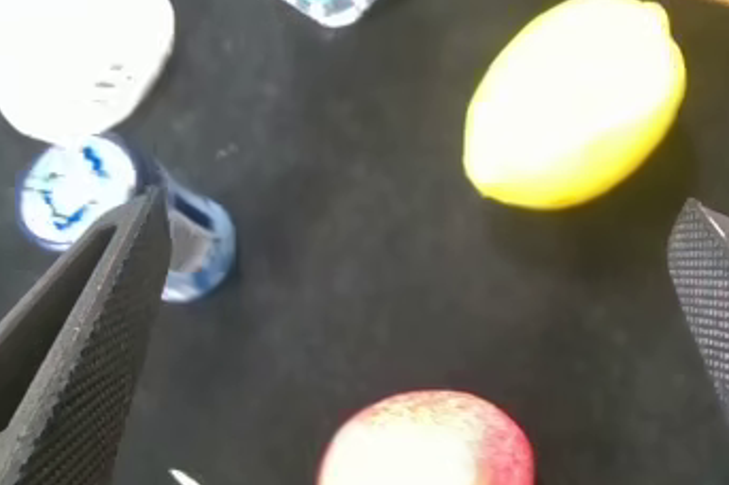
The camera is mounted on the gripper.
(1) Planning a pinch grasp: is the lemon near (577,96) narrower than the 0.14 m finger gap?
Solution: yes
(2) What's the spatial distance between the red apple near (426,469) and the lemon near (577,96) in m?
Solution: 0.131
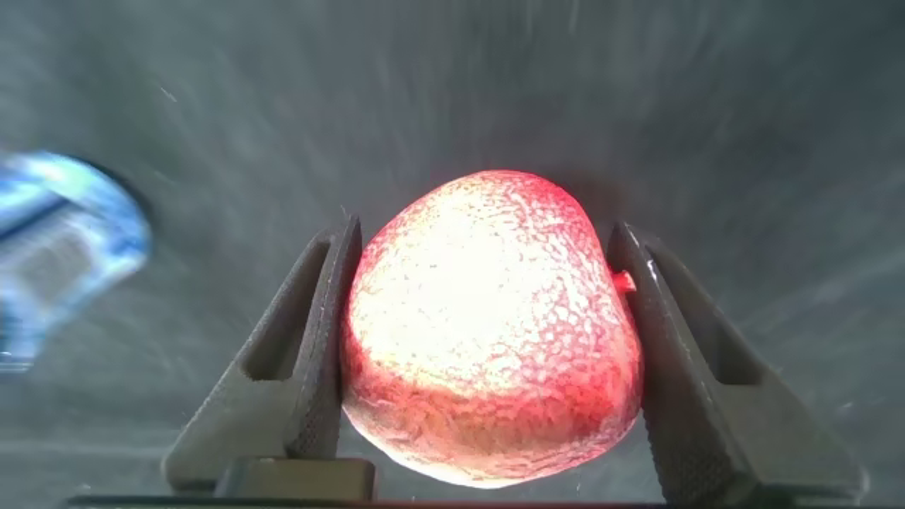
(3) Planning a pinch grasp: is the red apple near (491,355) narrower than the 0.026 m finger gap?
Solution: no
